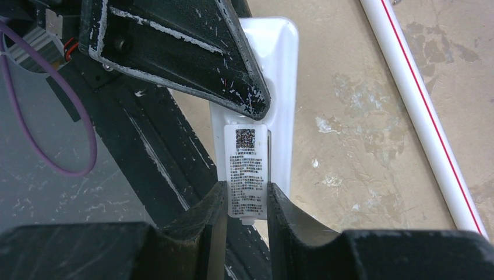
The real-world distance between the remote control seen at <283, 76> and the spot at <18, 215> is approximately 0.412 metres.
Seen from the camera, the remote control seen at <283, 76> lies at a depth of 0.128 metres.
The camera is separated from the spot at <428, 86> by 0.302 metres.
